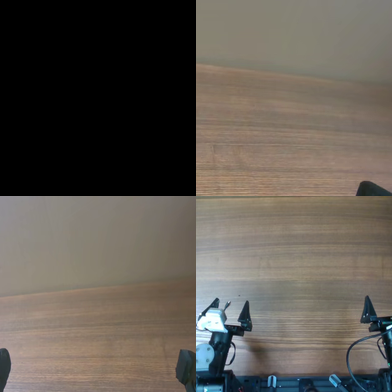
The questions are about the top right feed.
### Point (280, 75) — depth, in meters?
0.670 m

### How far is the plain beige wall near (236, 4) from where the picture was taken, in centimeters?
56.6 cm

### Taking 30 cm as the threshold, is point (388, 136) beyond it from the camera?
yep

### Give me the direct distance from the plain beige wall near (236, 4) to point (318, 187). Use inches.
15.7 in

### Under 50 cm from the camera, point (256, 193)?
yep

